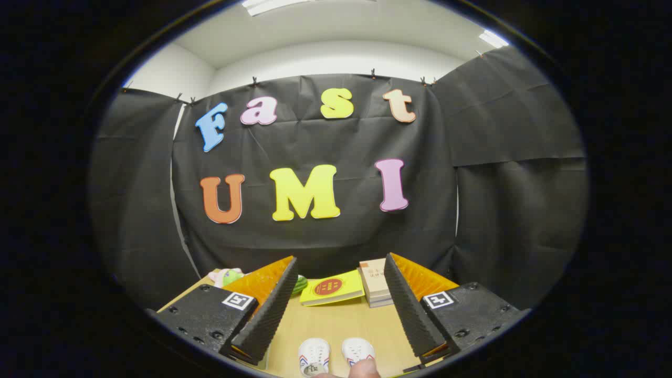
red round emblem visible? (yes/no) Yes.
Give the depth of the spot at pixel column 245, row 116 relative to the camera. Somewhere near 30.9 in.
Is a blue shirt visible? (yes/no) No.
